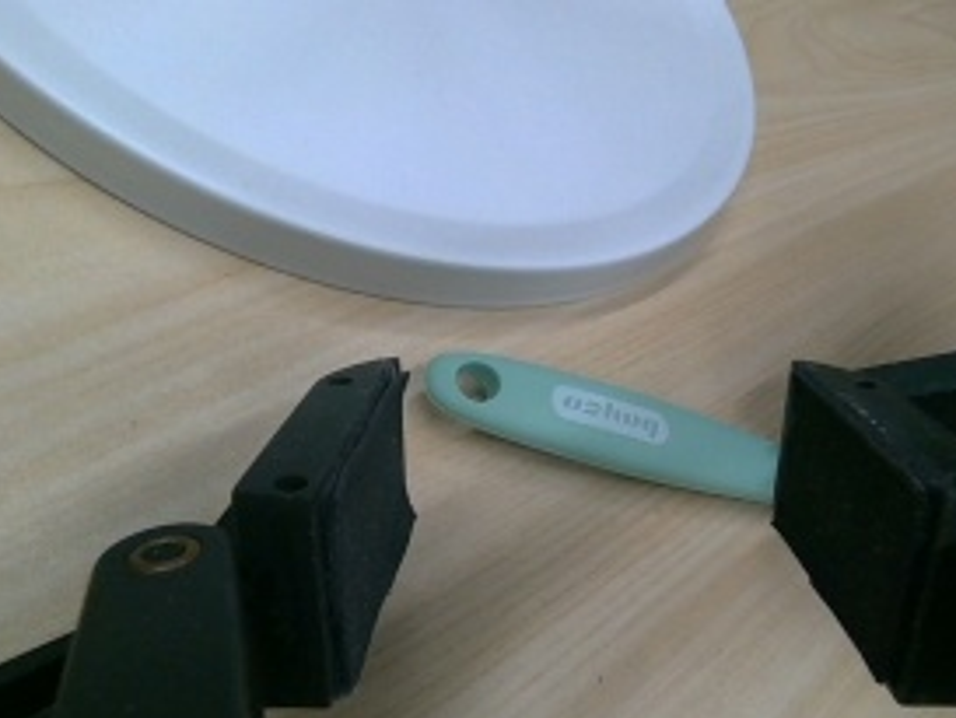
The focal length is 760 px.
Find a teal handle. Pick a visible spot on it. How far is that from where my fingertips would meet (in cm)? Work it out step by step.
Where the fingertips would meet: pixel (613, 434), depth ≈ 11.2 cm
Teal handle: pixel (569, 415), depth ≈ 13.8 cm
Forward = object depth - fingertip depth = 13.8 - 11.2 = 2.6 cm
Right of the fingertips ≈ -0.6 cm
Down from the fingertips ≈ -0.3 cm
Total distance = sqrt(forward^2 + right^2 + down^2) = sqrt(2.6^2 + (-0.6)^2 + (-0.3)^2) = 2.7 cm
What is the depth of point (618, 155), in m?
0.179
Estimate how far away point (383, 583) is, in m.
0.092
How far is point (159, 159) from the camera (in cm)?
12.3
